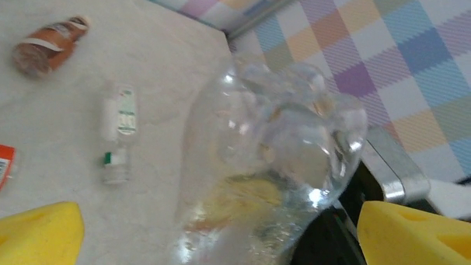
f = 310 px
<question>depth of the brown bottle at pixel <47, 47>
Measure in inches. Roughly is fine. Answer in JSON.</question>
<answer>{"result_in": 17}</answer>
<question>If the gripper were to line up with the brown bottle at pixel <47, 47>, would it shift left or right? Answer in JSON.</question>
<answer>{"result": "left"}</answer>
